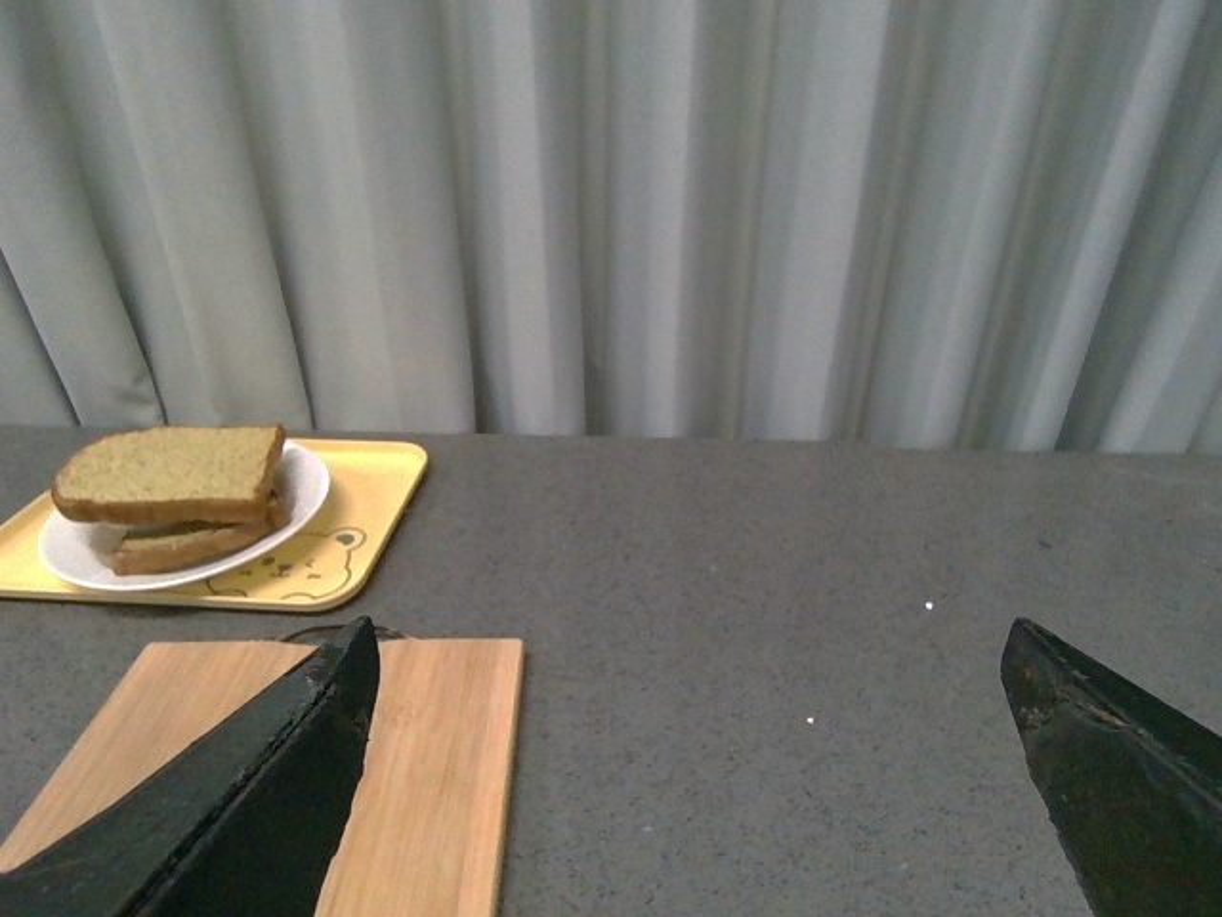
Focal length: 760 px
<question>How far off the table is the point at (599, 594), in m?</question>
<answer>0.000 m</answer>
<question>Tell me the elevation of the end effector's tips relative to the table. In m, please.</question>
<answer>0.280 m</answer>
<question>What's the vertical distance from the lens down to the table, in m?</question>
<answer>0.349 m</answer>
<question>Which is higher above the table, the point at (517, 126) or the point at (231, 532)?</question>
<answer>The point at (517, 126)</answer>
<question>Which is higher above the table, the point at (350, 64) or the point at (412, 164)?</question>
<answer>The point at (350, 64)</answer>
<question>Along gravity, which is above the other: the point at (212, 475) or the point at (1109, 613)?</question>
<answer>The point at (212, 475)</answer>
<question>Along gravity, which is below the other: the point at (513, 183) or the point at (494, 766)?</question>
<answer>The point at (494, 766)</answer>
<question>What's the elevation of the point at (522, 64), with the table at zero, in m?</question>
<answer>0.333 m</answer>
